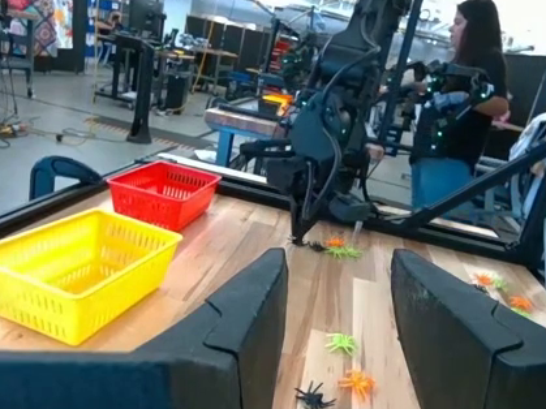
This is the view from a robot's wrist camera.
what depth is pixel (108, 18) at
That's 197.9 in.
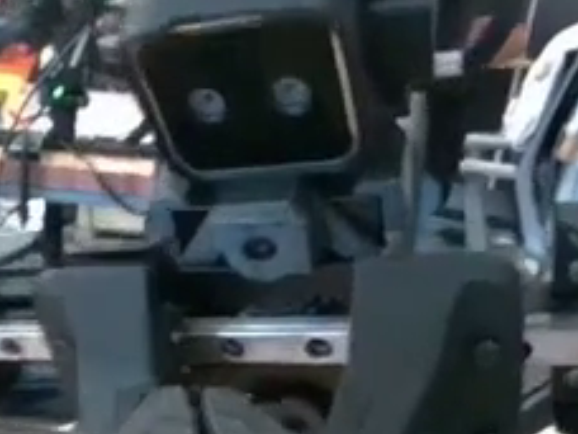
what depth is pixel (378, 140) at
That's 7.3 in.
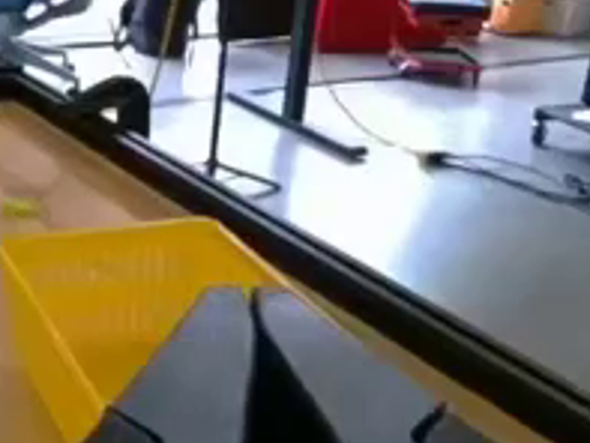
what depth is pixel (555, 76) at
That's 196.1 in.
